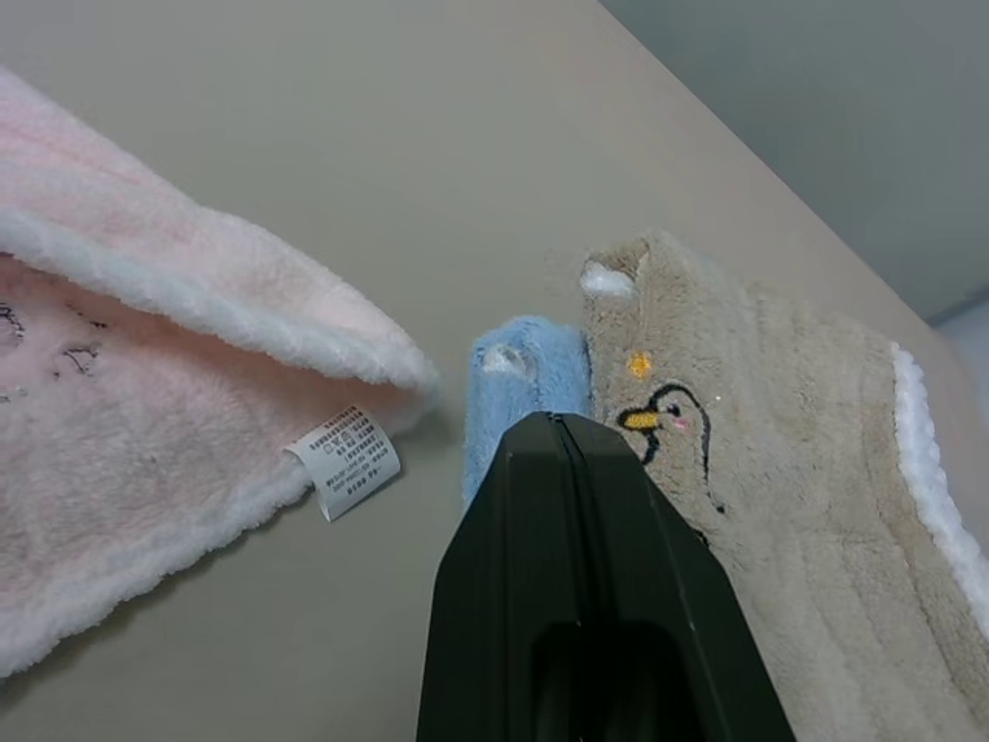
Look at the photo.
narrower than 1 centimeter, the white label? (Y/N)
N
If I'm looking through this camera, how far away is the blue cloth?
Approximately 14.7 centimeters.
If you stretched a string from the blue cloth @ <530, 367> straight to the towel @ <176, 343>, how long would it be?
8.1 centimeters or so.
